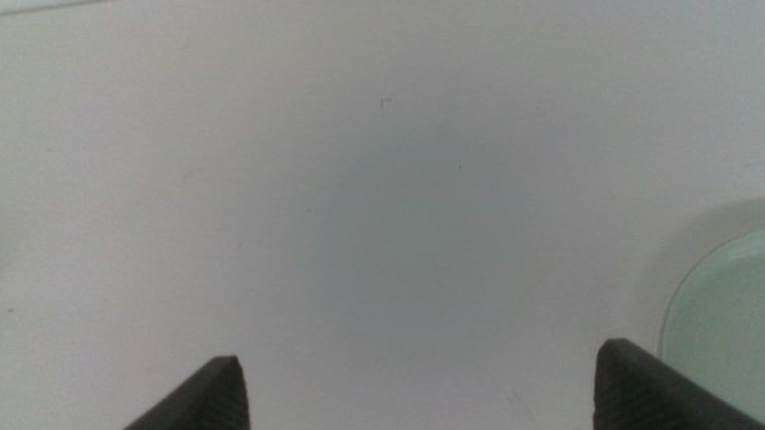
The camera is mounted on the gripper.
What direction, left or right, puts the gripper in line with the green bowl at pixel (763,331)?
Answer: Right
